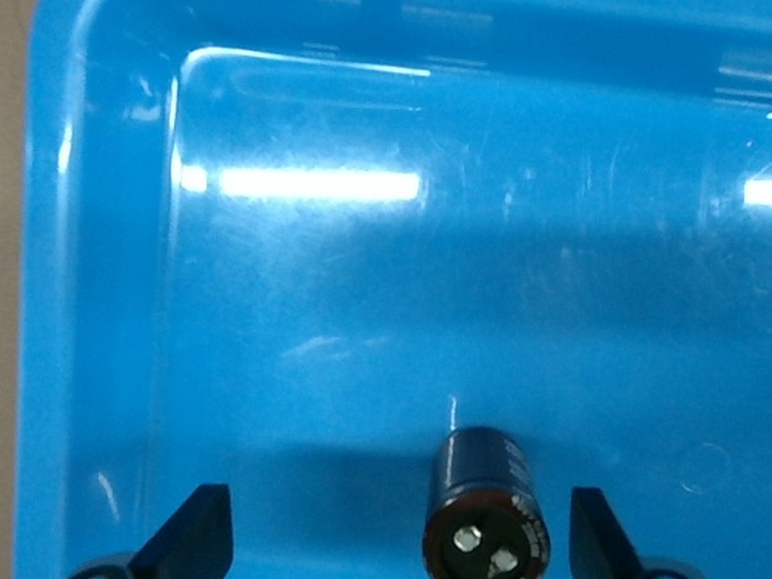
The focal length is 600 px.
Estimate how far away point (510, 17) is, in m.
0.150
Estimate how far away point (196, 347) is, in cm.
18.4
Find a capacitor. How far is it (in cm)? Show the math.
Position in the image: (484, 515)
Opposite edges: (427, 517), (541, 517)
Apparent size = 541 - 427 = 114 px
Actual size ≈ 2.7 cm
Depth = focal length * actual size / apparent size = 600 * 2.7 / 114 = 14.2 cm
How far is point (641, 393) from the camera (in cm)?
18.1
